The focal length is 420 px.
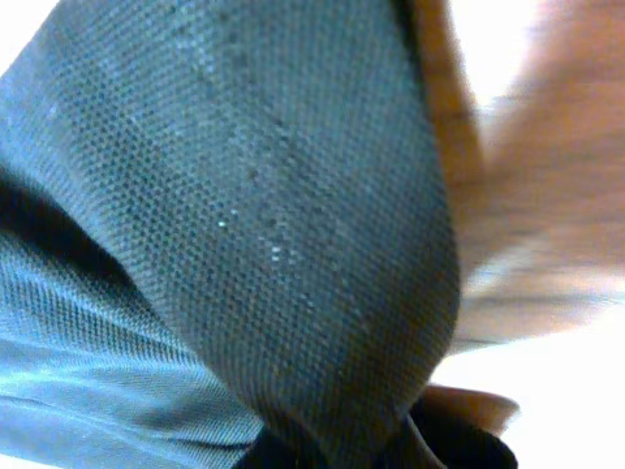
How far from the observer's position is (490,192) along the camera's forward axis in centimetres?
6.2

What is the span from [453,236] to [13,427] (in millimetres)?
259

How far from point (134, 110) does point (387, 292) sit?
54 millimetres

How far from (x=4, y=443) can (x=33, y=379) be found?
127mm

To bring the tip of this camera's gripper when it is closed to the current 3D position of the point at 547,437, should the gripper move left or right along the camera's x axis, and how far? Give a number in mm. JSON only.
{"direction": "right", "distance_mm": 45}

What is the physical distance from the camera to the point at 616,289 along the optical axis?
0.062m

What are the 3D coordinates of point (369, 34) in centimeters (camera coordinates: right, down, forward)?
(0.8, -2.6, 5.5)

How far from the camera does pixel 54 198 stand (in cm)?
9.8

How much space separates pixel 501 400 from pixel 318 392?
42 millimetres

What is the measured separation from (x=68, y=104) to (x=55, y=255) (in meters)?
0.042

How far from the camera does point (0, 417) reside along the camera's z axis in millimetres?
229

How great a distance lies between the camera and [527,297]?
7.0cm

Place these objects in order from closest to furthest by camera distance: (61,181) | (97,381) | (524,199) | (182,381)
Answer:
(524,199)
(61,181)
(182,381)
(97,381)

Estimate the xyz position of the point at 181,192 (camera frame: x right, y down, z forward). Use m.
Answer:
(-0.023, -0.008, 0.077)

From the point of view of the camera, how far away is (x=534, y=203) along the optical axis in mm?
60

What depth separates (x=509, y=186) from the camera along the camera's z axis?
0.197ft

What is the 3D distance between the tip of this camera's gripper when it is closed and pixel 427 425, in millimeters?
25

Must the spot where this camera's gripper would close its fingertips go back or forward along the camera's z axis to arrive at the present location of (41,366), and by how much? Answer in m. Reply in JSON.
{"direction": "forward", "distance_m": 0.053}

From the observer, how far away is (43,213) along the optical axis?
0.104m

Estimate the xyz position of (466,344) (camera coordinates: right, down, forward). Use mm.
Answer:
(31, 22, 82)

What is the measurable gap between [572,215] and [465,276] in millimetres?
20

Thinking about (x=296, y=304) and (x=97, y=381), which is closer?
(x=296, y=304)

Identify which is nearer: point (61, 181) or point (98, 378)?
point (61, 181)

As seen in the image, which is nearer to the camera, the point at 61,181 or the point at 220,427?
the point at 61,181

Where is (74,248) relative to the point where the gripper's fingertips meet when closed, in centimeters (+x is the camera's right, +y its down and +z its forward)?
(-6.2, -3.1, 0.9)

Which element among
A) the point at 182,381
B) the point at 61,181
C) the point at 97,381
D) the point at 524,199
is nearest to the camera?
the point at 524,199

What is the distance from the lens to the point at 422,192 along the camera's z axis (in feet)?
0.214
